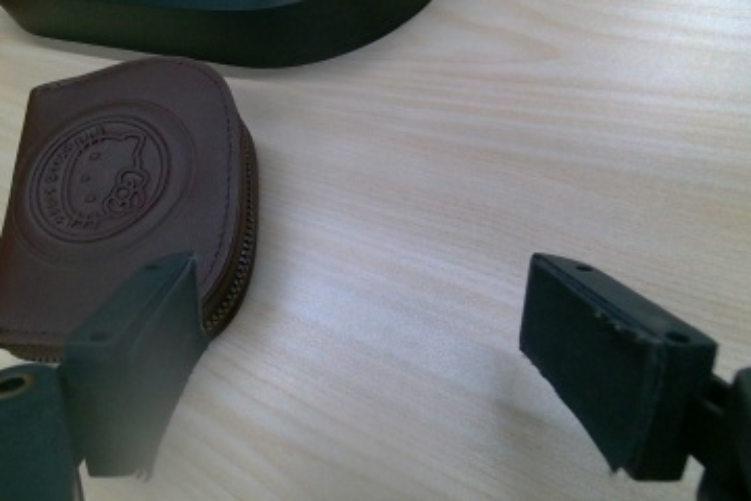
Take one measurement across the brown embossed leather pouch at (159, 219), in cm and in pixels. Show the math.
Actual size ≈ 8.6 cm
Endpoints: (10, 189), (253, 239)
Size in pixels = sqrt((253 - 10)^2 + (239 - 189)^2) = 248 px
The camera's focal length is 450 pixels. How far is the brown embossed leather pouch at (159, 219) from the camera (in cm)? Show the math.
Depth = focal length * actual size / size in pixels = 450 * 8.6 / 248 = 15.6 cm
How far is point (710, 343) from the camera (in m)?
0.062
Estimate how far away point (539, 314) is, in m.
0.091
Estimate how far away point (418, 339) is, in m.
0.135
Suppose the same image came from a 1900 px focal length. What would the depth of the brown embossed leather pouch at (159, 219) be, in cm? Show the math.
Depth = focal length * actual size / size in pixels = 1900 * 8.6 / 248 = 65.9 cm
